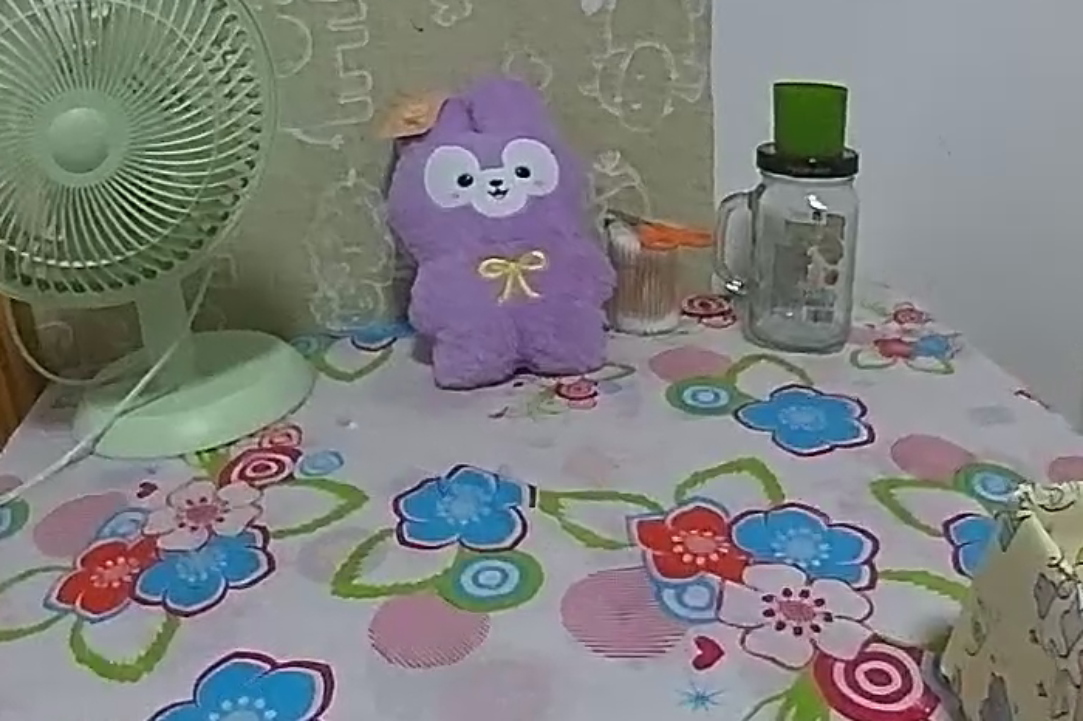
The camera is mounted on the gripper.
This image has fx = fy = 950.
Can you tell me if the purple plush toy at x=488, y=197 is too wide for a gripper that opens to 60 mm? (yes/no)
yes

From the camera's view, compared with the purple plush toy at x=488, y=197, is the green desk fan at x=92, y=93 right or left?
left

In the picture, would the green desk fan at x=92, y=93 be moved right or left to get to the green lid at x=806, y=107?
right

